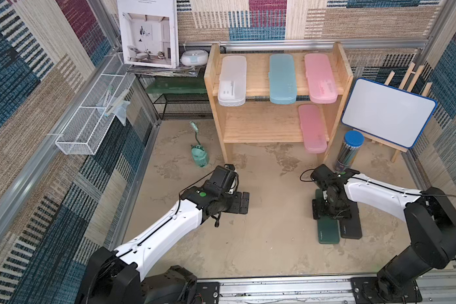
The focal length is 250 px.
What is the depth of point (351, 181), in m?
0.635
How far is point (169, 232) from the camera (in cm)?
49.3
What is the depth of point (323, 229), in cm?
85.1
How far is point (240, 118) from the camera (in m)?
0.931
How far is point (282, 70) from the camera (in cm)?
73.6
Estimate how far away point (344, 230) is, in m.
0.855
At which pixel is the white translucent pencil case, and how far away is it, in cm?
(233, 80), 70.2 cm
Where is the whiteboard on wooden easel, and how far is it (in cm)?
(367, 104), 95.2 cm
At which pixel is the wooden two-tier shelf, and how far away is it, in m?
(269, 98), 0.665 m
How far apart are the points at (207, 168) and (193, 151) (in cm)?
10.1
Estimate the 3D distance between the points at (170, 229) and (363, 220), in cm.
69.6
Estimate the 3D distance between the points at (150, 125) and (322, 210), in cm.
93.2
